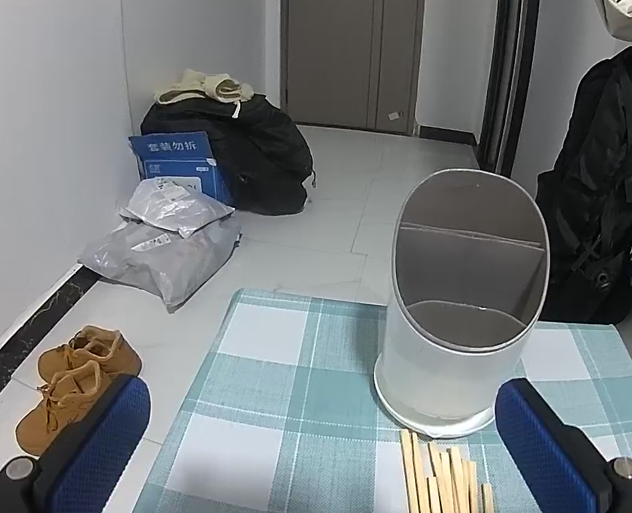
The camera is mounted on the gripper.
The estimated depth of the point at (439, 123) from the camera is two thousand three hundred sixty-six millimetres.
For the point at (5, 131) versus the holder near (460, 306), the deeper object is the point at (5, 131).
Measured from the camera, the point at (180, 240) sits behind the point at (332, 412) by seven hundred eighty-two millimetres.
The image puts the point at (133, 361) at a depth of eight hundred thirty-three millimetres.
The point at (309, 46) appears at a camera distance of two thousand two hundred ninety-one millimetres.
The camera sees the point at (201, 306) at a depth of one thousand fifty-one millimetres.
